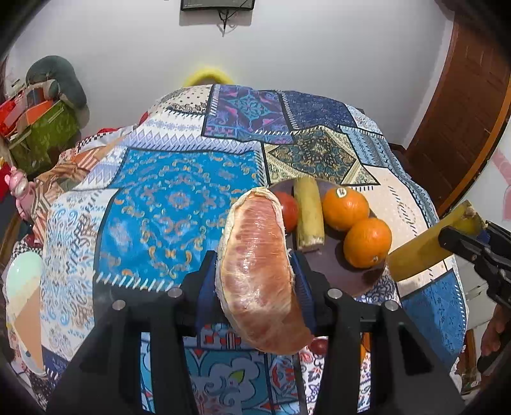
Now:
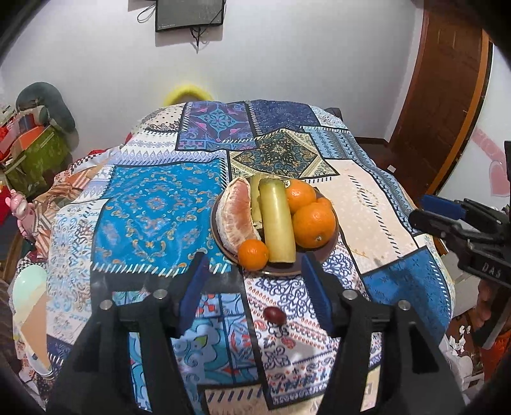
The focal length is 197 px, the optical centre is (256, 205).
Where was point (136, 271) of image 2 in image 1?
[154, 289]
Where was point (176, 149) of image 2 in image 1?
[203, 135]
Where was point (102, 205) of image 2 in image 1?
[109, 196]
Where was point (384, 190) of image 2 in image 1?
[420, 206]
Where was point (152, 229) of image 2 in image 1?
[174, 234]
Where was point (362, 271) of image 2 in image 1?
[401, 295]
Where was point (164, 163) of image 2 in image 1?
[188, 150]
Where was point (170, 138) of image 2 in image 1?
[195, 121]
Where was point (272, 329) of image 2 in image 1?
[317, 361]
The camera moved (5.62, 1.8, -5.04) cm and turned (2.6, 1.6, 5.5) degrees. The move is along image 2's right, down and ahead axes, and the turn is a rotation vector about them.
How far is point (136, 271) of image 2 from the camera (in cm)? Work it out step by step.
Match in image 1: (154, 289)
Lens distortion: too large to triangulate
Depth ≈ 21.8 cm
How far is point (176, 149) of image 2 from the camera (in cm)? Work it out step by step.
Match in image 1: (203, 135)
Lens distortion: too large to triangulate
Depth ≈ 41.7 cm
